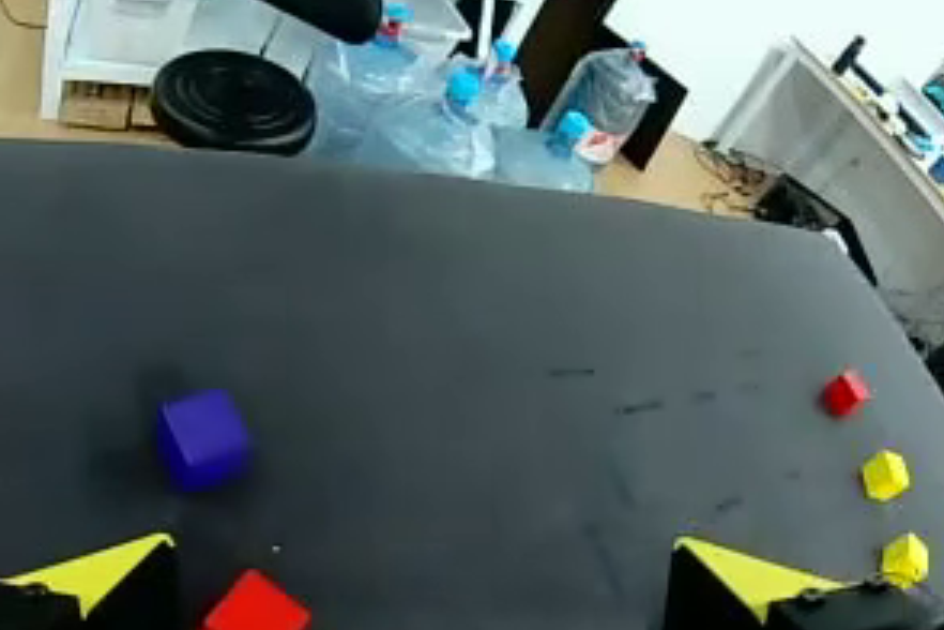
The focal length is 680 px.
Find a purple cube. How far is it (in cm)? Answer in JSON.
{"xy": [207, 445], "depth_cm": 26.3}
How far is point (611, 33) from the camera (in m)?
2.034
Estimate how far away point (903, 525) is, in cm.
47.2
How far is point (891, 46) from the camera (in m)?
2.513
